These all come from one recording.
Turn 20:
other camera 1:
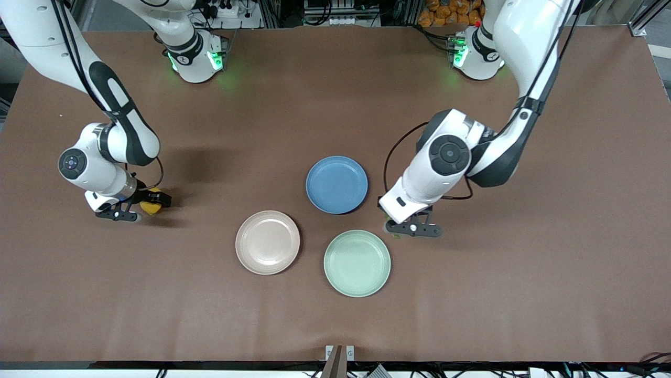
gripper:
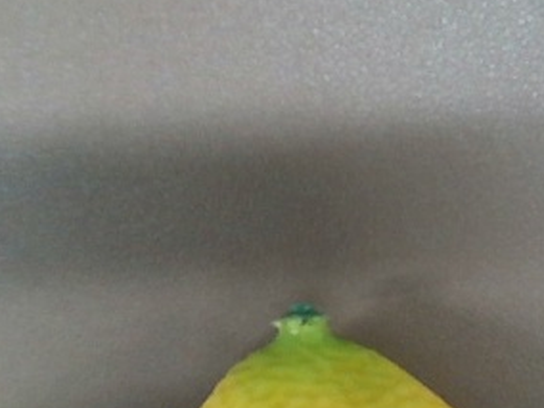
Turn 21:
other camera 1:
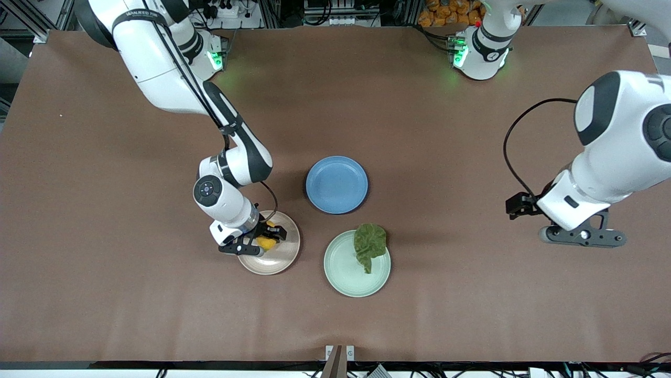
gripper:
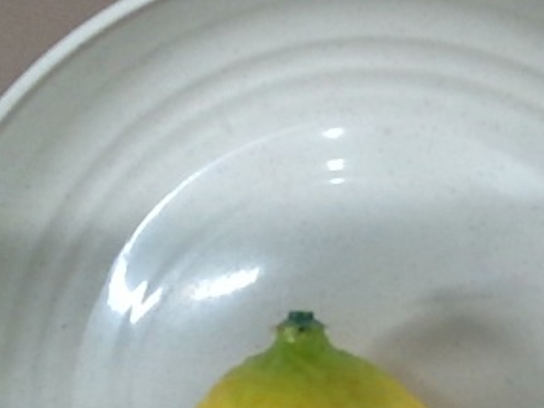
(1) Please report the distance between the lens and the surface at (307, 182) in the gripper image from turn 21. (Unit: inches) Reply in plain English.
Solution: The surface at (307, 182) in the gripper image from turn 21 sits about 6.0 inches away.
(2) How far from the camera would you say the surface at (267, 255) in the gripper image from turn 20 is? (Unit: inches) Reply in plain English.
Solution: About 5.7 inches from the camera.
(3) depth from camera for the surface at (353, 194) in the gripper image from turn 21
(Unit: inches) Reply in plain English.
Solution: About 5.9 inches.
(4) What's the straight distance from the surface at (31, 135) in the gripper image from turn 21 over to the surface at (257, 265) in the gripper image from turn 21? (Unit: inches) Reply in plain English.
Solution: That's roughly 2.1 inches.
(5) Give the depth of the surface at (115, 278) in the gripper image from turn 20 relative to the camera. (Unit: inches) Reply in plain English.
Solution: Maybe 5.9 inches.
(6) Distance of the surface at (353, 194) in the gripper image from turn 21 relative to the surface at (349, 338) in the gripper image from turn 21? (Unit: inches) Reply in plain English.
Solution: Looks like 1.2 inches.
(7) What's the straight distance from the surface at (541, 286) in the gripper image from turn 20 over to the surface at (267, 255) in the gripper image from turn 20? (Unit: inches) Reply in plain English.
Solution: ~2.1 inches
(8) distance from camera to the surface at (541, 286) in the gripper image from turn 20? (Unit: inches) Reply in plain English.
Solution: Close to 5.4 inches.
